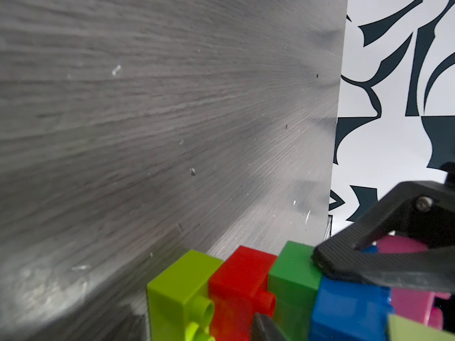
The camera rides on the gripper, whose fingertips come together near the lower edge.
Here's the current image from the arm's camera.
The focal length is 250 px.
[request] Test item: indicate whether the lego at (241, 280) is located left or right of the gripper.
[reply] Right, no doubt.
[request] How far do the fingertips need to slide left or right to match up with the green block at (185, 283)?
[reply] 0.1 inches left or so.
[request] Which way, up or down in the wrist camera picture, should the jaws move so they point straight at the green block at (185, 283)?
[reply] Go up.
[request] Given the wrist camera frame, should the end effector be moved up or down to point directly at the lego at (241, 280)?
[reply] I'd say up.
